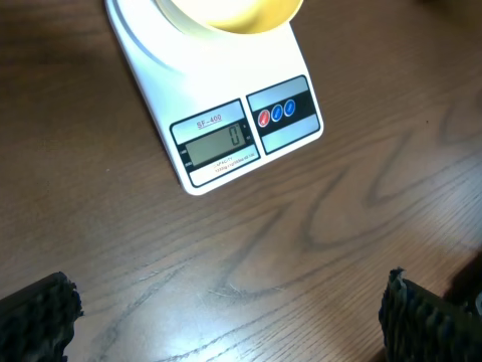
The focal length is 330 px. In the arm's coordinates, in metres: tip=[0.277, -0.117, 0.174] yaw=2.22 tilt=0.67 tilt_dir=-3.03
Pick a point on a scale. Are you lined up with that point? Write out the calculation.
Scale: pixel (226, 84)
Spot straight below the gripper: (146, 243)
Gap right in the image ≈ 0.057 m
Gap up in the image ≈ 0.131 m
Image right, in the arm's axes = (cos(yaw), sin(yaw)) = (cos(2.22), sin(2.22)) = (-0.605, 0.797)
Image up, in the arm's axes = (-sin(yaw), cos(yaw)) = (-0.797, -0.605)
Move = gap right × image right + gap up × image up = 0.057 × (-0.605, 0.797) + 0.131 × (-0.797, -0.605) = (-0.139, -0.034) m
Target = tip + move = (0.277, -0.117) + (-0.139, -0.034) = (0.138, -0.151) m
Length of the move = √((-0.139)² + (-0.034)²) = 0.143 m
Lined up (within 0.02 m)? 0.143 ≥ 0.02, so no
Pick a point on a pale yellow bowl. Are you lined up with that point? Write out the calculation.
Pale yellow bowl: pixel (240, 16)
Spot straight below the gripper: (146, 243)
Gap right in the image ≈ 0.059 m
Gap up in the image ≈ 0.181 m
Image right, in the arm's axes = (cos(yaw), sin(yaw)) = (cos(2.22), sin(2.22)) = (-0.605, 0.797)
Image up, in the arm's axes = (-sin(yaw), cos(yaw)) = (-0.797, -0.605)
Move = gap right × image right + gap up × image up = 0.059 × (-0.605, 0.797) + 0.181 × (-0.797, -0.605) = (-0.180, -0.062) m
Target = tip + move = (0.277, -0.117) + (-0.180, -0.062) = (0.097, -0.179) m
Length of the move = √((-0.180)² + (-0.062)²) = 0.190 m
Lined up (within 0.02 m)? 0.190 ≥ 0.02, so no
